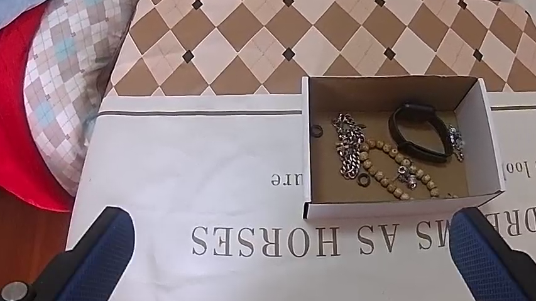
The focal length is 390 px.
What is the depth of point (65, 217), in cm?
78.5
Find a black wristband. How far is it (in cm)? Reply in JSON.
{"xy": [410, 111], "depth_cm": 38.3}
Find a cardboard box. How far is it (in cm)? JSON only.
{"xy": [469, 182], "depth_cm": 36.5}
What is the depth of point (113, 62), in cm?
50.0
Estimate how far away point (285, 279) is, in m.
0.33
